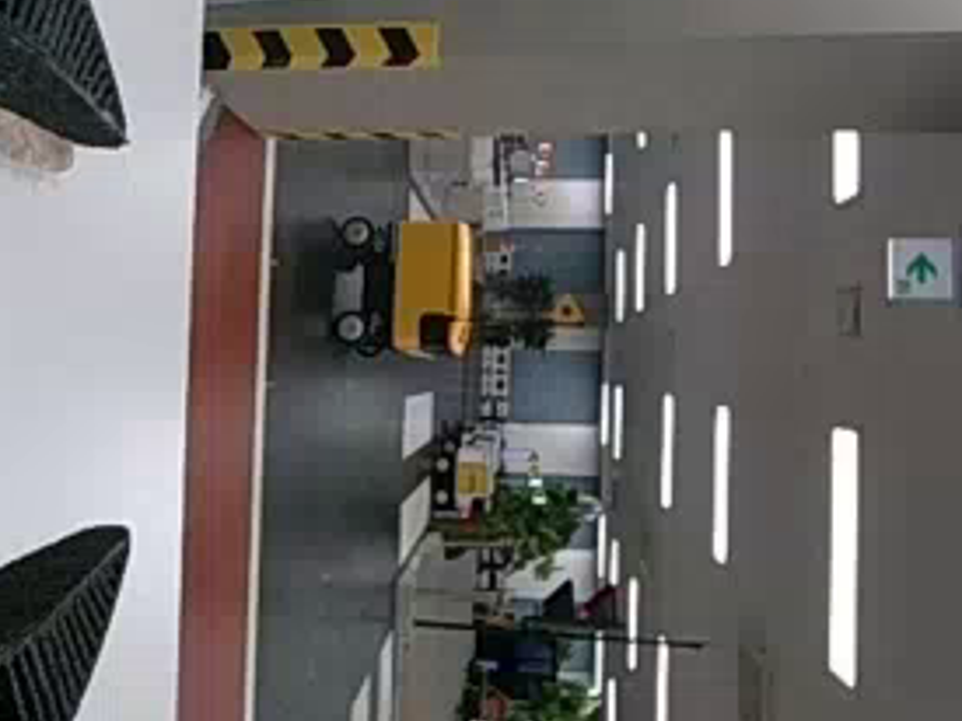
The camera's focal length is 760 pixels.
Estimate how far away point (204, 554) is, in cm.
261.1
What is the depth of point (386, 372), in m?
5.898
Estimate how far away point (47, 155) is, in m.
0.422
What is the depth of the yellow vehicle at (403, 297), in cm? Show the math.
Physical size ≈ 72.0 cm
Edges: (401, 353), (406, 223)
Size in pixels = √((406 - 401)² + (353 - 223)²) = 130 px
Distance from the camera = focal length × physical size / size in pixels = 760 × 72.0 / 130 = 420.9 cm
